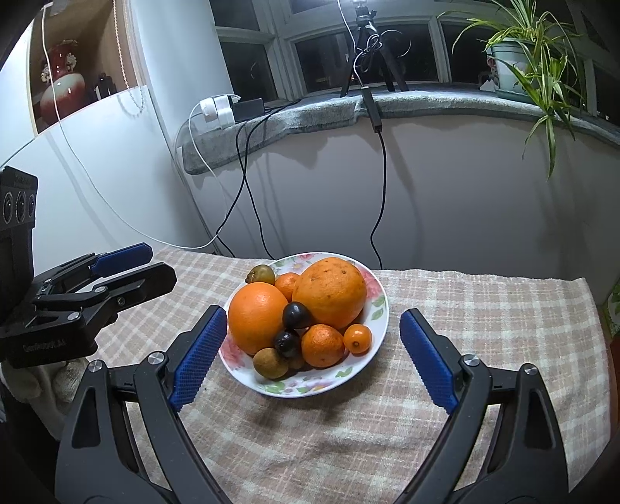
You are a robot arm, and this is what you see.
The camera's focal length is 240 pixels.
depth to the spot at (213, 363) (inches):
9.1
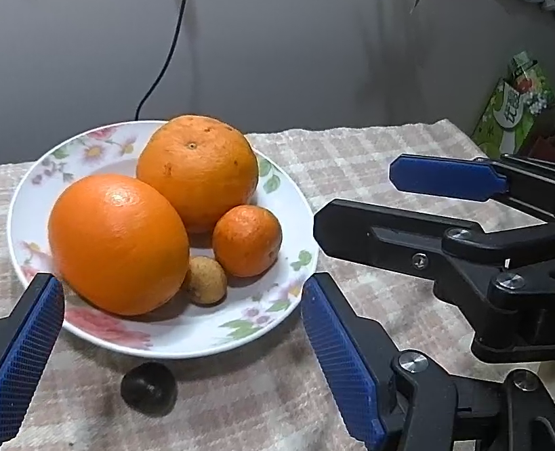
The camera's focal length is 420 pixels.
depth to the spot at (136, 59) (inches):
15.8
